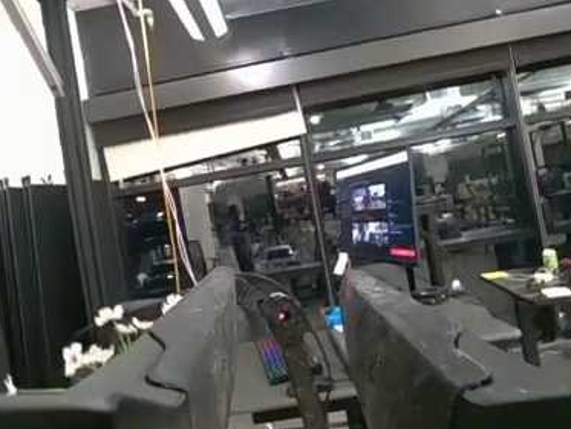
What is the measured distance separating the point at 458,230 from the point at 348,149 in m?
1.007

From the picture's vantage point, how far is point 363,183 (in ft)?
5.231

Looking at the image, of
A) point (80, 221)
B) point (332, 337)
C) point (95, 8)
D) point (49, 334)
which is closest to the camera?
point (80, 221)

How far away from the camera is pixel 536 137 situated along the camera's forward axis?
379.2 cm

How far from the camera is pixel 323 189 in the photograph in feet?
12.054

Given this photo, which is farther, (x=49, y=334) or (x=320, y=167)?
(x=320, y=167)

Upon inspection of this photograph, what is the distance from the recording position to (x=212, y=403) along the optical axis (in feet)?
0.246

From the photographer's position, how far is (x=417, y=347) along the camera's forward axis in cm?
7.2

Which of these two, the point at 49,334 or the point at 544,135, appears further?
the point at 544,135

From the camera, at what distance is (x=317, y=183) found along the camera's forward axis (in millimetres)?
3675

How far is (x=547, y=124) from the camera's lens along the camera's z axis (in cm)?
378.8

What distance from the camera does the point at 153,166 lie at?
140.27 inches

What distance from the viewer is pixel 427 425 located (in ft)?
0.227

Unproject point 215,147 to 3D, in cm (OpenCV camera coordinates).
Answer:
(-51.8, -48.6, 359.6)

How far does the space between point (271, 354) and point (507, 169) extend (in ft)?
9.226

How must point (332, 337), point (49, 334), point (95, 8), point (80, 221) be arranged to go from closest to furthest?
point (80, 221)
point (332, 337)
point (49, 334)
point (95, 8)

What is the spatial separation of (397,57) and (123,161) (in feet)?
6.943

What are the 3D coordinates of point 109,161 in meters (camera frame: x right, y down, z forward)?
(-1.297, -0.388, 3.561)

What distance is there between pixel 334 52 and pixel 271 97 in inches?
21.54

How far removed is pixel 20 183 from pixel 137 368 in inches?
121.16

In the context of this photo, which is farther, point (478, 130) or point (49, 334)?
point (478, 130)

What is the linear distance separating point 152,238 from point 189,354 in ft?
11.965

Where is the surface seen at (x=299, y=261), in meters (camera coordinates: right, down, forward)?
(0.093, 0.339, 3.663)
